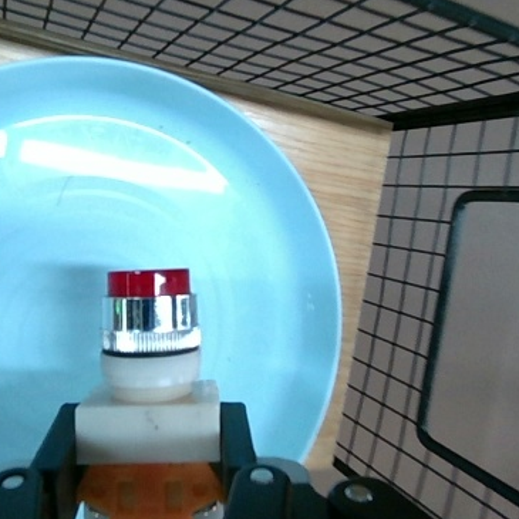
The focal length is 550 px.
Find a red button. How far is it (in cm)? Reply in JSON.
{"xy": [172, 280], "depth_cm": 14.8}
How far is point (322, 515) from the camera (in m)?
0.110
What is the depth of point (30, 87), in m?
0.186
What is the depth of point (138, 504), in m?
0.133
